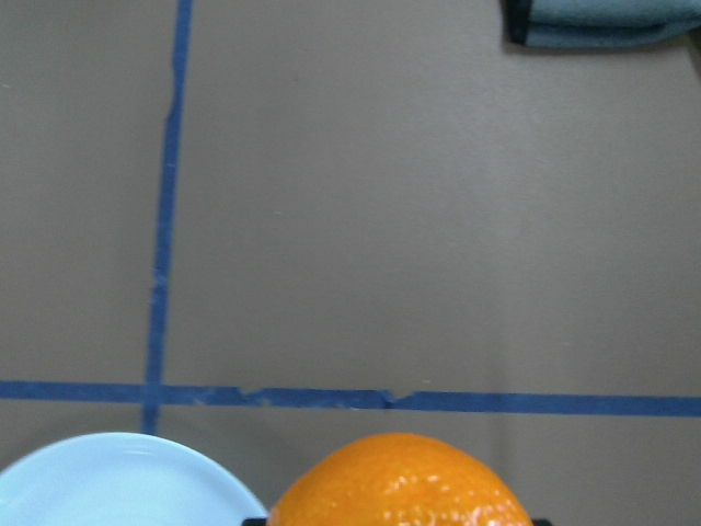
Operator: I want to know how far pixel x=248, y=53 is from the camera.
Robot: 31.7cm
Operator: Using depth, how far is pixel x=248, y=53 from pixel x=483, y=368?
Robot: 23.5cm
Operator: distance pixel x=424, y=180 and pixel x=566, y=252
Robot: 8.8cm
